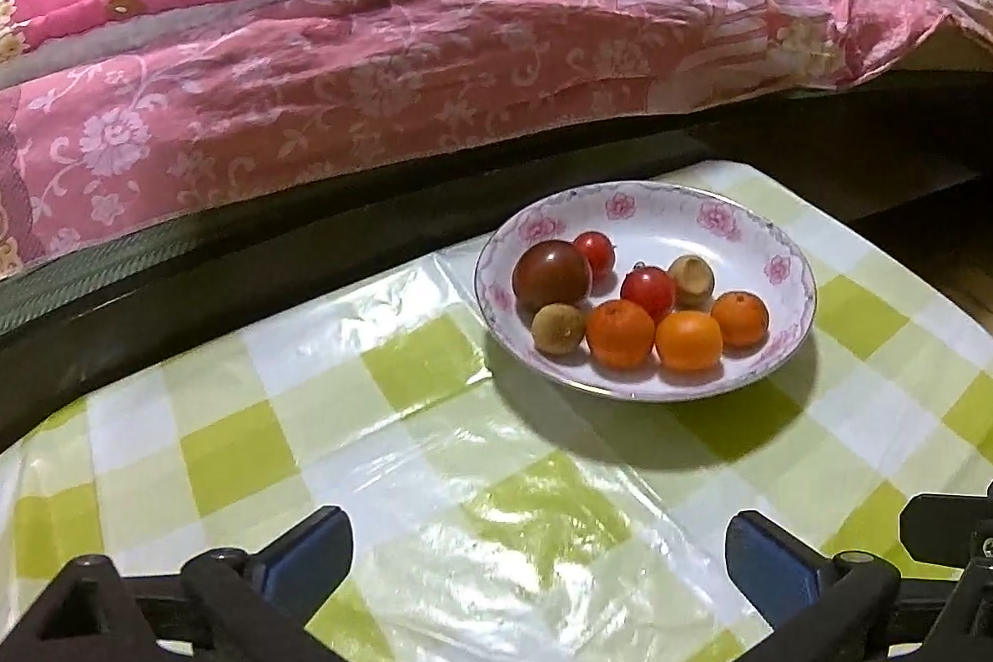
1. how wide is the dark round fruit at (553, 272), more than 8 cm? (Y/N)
N
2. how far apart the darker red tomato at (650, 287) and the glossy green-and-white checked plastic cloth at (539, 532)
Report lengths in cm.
roughly 14.0 cm
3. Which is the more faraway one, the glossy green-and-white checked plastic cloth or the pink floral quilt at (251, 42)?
the pink floral quilt
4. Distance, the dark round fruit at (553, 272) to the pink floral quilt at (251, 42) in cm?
roughly 22.6 cm
